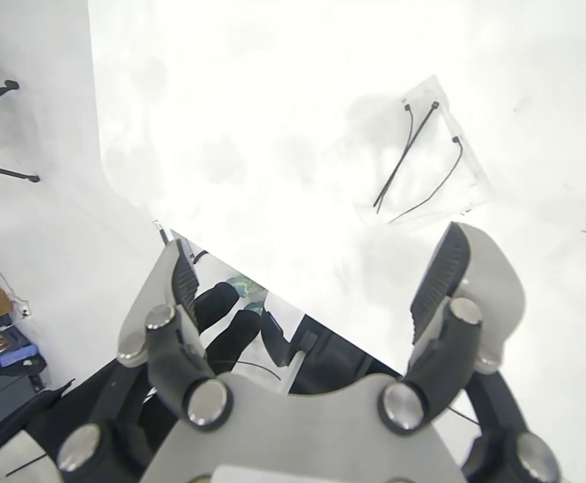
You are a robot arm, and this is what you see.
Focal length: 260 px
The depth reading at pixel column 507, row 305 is 7.5 centimeters.
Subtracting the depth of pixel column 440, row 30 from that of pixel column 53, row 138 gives 153.3 centimeters.
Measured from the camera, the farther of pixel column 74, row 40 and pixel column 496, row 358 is pixel column 74, row 40.
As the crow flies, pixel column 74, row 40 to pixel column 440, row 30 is 184.6 centimeters.
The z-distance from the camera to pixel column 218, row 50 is 24.2 centimeters.
